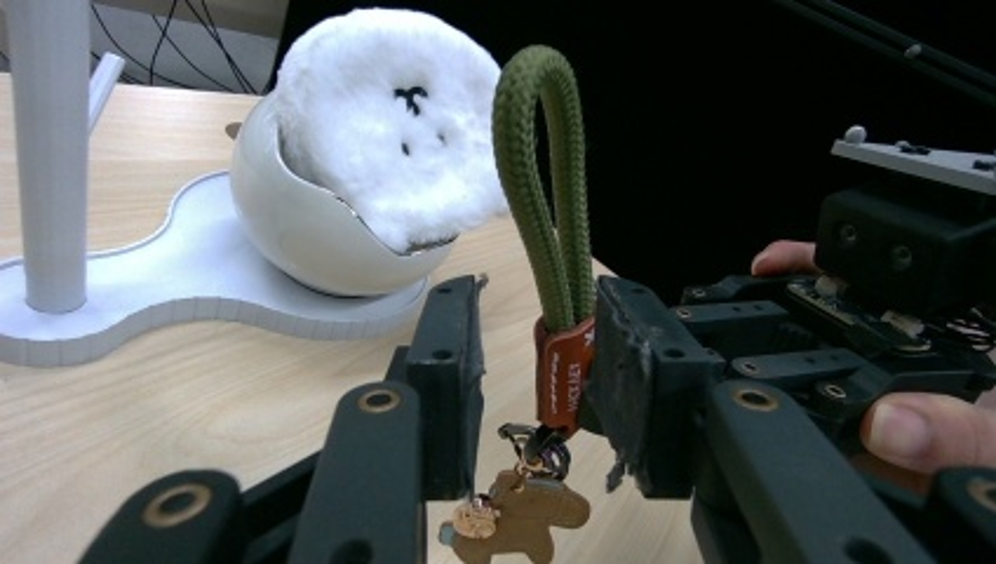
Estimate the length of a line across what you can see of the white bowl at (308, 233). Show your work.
Actual span: about 11.0 cm
Edges: (236, 153), (403, 286)
Span in pixels = sqrt((403 - 236)^2 + (286 - 153)^2) = 213 px
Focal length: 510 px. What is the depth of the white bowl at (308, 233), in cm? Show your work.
Depth = focal length * actual span / span in pixels = 510 * 11.0 / 213 = 26.3 cm
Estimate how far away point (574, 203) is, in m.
0.121
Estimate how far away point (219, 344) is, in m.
0.258
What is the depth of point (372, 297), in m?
0.319
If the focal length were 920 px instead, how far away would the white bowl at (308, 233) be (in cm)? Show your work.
Depth = focal length * actual span / span in pixels = 920 * 11.0 / 213 = 47.5 cm
